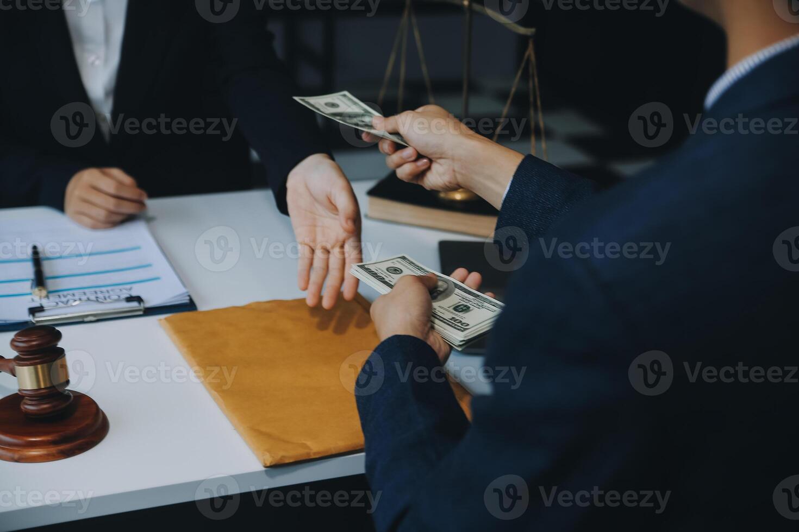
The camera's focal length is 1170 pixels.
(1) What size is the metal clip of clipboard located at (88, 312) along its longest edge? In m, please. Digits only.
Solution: 0.12
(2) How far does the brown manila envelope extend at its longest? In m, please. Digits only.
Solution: 0.31
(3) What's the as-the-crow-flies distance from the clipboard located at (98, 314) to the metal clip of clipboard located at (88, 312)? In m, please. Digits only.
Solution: 0.01
